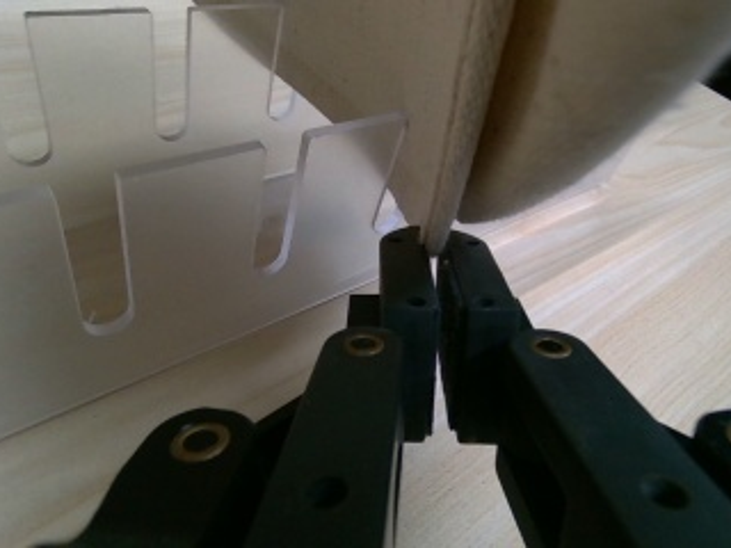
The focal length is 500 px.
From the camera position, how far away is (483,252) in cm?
10.8

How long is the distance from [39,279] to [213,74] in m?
0.11

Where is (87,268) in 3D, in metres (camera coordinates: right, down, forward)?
(-0.090, -0.002, 0.167)

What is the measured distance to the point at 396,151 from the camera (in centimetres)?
12.4

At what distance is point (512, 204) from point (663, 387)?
0.335 feet

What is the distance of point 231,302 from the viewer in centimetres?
14.2

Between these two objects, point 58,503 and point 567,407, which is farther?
point 58,503

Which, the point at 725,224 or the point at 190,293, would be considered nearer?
the point at 190,293

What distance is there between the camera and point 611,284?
19.3 cm

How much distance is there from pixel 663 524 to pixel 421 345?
0.05 m

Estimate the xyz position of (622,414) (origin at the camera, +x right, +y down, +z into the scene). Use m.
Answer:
(0.032, 0.018, 0.060)

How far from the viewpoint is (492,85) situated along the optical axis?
0.09 meters

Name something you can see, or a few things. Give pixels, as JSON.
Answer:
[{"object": "slotted clear rack", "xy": [85, 254]}]

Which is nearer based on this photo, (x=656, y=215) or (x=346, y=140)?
(x=346, y=140)

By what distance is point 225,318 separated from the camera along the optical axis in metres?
0.15

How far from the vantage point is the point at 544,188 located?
0.335 ft

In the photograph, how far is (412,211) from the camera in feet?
0.42
